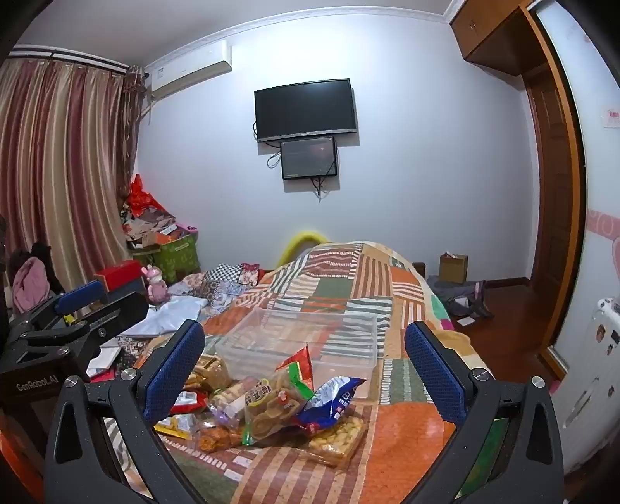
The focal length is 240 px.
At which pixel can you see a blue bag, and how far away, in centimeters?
(329, 399), 24.0 centimeters

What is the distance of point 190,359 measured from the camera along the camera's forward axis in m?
0.091

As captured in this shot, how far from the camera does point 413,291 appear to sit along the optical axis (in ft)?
2.170

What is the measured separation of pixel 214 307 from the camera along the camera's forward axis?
1157mm

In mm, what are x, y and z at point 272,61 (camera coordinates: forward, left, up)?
(1451, 244, 1582)

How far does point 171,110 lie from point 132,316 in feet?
7.863

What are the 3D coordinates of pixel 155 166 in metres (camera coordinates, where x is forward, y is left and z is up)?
(1.870, 1.421, 0.879)

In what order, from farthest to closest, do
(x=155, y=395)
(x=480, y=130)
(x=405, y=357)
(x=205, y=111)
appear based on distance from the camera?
(x=205, y=111) > (x=480, y=130) > (x=405, y=357) > (x=155, y=395)

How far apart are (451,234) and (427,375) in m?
1.937

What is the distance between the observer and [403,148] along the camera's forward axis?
152.5 centimetres

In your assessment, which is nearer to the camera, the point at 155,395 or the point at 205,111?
the point at 155,395

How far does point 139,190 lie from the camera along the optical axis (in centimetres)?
187.5

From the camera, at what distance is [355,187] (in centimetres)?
167.6

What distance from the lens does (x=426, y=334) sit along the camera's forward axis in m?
0.096

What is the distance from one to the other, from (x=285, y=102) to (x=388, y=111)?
76.9 centimetres

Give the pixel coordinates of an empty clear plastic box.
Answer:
(307, 338)

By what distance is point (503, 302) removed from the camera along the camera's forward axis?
1453 mm

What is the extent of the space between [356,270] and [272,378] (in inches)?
22.85

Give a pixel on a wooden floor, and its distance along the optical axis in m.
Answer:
(500, 330), 1.172 m

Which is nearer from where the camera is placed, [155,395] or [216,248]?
[155,395]
